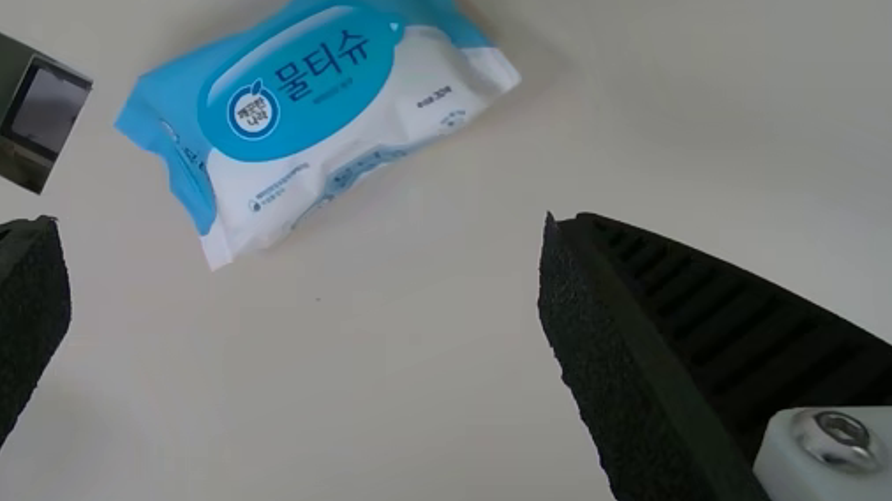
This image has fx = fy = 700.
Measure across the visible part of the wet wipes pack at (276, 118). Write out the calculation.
Actual span ≈ 14.1 cm
Endpoints: (171, 188), (453, 1)
Span in pixels = √((453 − 171)² + (188 − 1)²) = 338 px
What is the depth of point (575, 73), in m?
0.309
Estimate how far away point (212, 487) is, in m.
0.313
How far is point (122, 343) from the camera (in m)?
0.318
